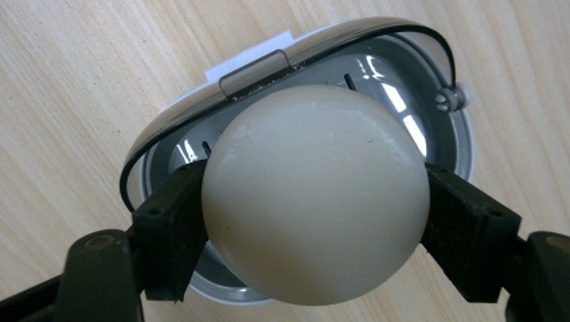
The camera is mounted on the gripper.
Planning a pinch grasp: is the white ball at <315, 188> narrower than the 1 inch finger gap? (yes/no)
no
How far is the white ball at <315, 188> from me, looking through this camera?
3.0 inches
